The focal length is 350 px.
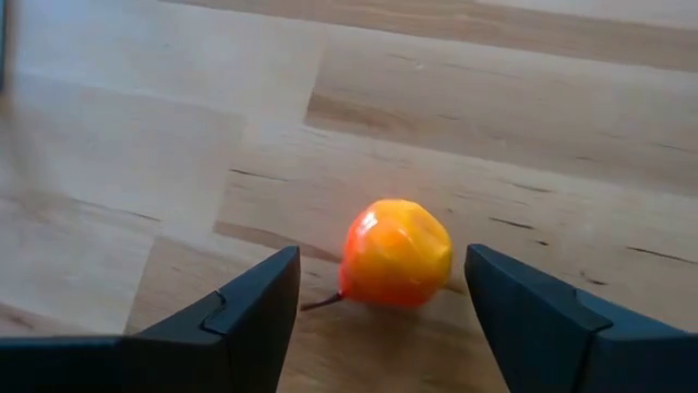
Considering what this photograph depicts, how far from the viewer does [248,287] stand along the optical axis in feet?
0.243

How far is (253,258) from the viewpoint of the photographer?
12.4 cm

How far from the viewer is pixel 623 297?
107 mm

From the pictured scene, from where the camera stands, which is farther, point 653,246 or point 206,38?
point 206,38

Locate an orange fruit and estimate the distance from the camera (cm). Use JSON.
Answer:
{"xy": [397, 253], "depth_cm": 9.0}

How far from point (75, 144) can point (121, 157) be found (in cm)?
2.3

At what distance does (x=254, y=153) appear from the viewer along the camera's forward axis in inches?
5.22

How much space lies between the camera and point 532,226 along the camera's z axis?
115mm

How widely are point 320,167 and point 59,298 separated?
10.9 cm

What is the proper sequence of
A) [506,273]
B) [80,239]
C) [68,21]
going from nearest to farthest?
[506,273], [80,239], [68,21]

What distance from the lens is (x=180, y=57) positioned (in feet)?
0.479

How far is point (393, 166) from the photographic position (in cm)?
12.5

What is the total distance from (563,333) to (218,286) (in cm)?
10.5

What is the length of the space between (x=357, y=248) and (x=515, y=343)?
0.044 metres

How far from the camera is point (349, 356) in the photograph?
0.373 ft

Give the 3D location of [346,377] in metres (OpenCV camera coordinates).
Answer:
(-0.003, 0.058, 0.112)

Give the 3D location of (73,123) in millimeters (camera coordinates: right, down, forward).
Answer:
(-118, -30, 145)

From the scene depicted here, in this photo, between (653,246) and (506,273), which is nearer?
(506,273)
